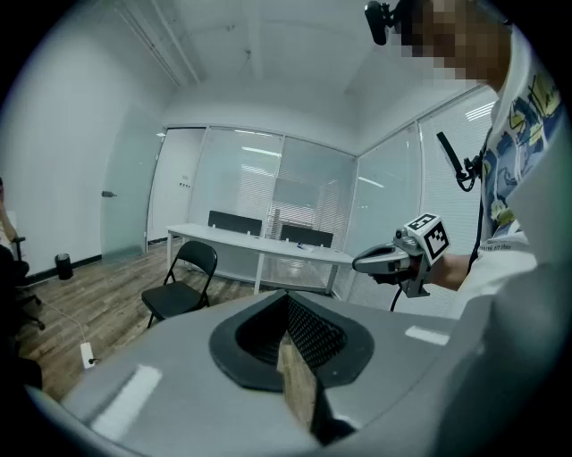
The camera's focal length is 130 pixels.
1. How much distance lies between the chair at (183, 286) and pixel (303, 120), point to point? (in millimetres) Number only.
2739
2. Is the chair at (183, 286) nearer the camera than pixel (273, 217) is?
yes
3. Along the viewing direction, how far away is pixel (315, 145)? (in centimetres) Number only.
193.0
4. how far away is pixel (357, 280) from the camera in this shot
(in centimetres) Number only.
151.7
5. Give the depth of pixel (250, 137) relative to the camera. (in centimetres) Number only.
182.9
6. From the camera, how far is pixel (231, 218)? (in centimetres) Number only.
186.6
